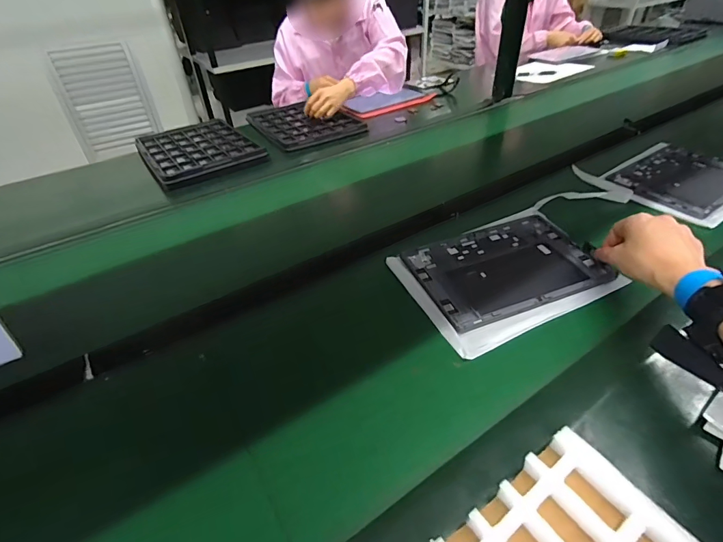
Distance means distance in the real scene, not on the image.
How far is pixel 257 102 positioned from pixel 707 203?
228.0cm

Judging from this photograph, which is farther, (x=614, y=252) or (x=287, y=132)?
(x=287, y=132)

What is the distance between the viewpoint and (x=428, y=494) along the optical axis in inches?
13.14

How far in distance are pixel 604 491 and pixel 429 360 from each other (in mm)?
199

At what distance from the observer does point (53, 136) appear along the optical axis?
191.8cm

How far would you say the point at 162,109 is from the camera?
211.0 centimetres

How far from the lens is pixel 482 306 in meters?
0.50

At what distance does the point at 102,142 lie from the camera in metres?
2.07

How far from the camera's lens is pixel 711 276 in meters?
0.36

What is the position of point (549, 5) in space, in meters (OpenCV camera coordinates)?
(0.785, -1.114, 1.624)

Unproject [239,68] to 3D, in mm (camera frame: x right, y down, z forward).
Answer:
(-699, -1160, 2222)

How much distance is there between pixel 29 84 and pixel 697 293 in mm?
2506

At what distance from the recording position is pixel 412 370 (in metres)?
0.46

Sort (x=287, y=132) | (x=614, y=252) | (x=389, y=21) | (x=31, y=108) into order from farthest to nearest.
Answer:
(x=31, y=108) > (x=389, y=21) > (x=287, y=132) > (x=614, y=252)

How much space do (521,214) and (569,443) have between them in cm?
41.0

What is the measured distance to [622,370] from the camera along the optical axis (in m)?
0.42

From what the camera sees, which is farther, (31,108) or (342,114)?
(31,108)

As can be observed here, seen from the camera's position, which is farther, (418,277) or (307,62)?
(307,62)

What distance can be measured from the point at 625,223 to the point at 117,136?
2411mm

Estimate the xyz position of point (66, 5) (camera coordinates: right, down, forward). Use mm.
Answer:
(-1325, -1193, 1743)

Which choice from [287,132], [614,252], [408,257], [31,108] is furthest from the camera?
[31,108]

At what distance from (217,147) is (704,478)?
956 mm

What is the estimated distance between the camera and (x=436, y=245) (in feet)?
1.97
